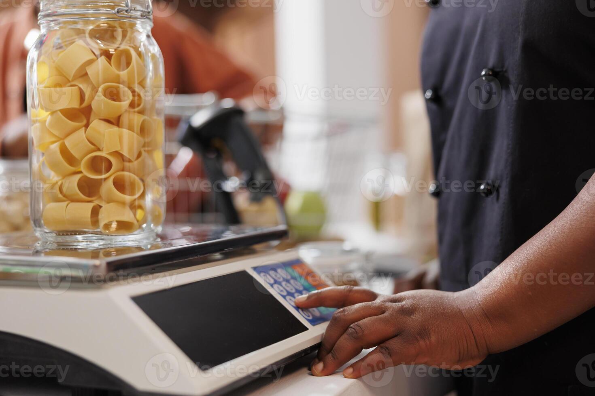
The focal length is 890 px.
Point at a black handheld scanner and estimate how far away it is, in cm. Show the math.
Location: (242, 151)
Edge pixels: (204, 108), (283, 221)
Apparent span = sqrt((283 - 204)**2 + (221 - 108)**2) = 138 px
Real span ~ 15.6 cm
Depth = focal length * real span / apparent span = 890 * 15.6 / 138 = 100.6 cm
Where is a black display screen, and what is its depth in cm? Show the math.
Location: (220, 318)
Edge pixels: (133, 300), (307, 329)
Apparent span = sqrt((307 - 133)**2 + (329 - 300)**2) = 176 px
Real span ~ 11.3 cm
Depth = focal length * real span / apparent span = 890 * 11.3 / 176 = 57.1 cm
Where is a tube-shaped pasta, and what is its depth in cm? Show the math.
Location: (121, 188)
Edge pixels: (99, 191), (142, 184)
Apparent span = sqrt((142 - 99)**2 + (191 - 184)**2) = 44 px
Real span ~ 3.1 cm
Depth = focal length * real span / apparent span = 890 * 3.1 / 44 = 62.7 cm
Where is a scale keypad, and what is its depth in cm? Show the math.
Location: (296, 286)
Edge pixels: (269, 263), (330, 317)
Apparent span = sqrt((330 - 269)**2 + (317 - 263)**2) = 81 px
Real span ~ 6.1 cm
Depth = focal length * real span / apparent span = 890 * 6.1 / 81 = 67.0 cm
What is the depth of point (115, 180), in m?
0.635
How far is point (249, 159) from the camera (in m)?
0.988
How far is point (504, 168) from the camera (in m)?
0.708
